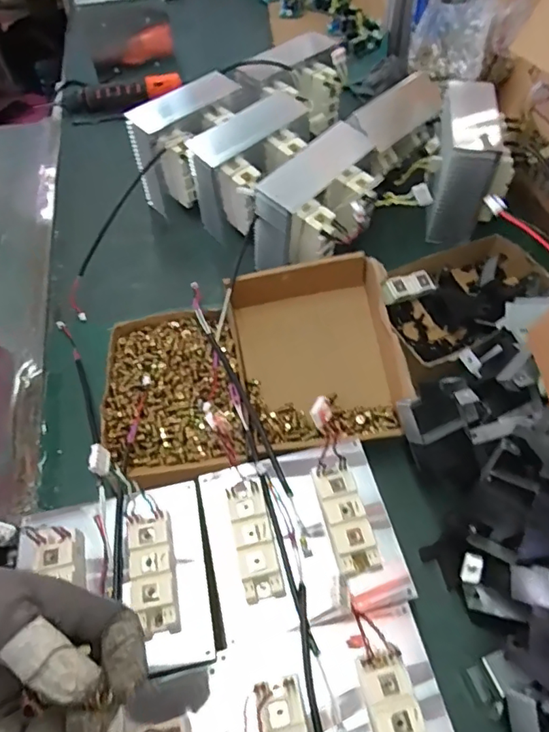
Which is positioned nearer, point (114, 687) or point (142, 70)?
point (114, 687)

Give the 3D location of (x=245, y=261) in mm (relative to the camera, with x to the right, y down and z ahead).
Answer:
(-41, -149, 728)

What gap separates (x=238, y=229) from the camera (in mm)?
722

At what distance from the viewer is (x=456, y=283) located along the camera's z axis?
0.67 m

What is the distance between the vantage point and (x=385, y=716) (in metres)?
0.35

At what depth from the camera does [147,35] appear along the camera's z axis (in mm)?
1004

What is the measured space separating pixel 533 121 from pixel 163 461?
2.047 ft

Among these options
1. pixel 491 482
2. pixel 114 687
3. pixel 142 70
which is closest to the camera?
pixel 114 687

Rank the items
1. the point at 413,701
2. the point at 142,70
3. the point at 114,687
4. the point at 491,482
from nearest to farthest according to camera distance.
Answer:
1. the point at 114,687
2. the point at 413,701
3. the point at 491,482
4. the point at 142,70

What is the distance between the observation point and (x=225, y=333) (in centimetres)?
61.3

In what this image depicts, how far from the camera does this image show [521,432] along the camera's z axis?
42.1 centimetres

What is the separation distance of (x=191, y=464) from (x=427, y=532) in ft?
0.78

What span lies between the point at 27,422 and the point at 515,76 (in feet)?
2.98

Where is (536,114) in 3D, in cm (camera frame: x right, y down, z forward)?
(33.6, -32.2, 65.6)

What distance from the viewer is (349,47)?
1.03m

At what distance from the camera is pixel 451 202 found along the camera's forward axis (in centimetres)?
67.3

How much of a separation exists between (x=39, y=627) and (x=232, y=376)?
0.36 m

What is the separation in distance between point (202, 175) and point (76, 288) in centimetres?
22.6

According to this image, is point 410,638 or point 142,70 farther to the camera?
point 142,70

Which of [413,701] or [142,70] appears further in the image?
[142,70]

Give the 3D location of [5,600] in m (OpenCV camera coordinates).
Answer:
(-0.118, 0.103, 0.224)

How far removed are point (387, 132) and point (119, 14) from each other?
2.030 ft

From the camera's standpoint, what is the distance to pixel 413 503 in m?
0.50
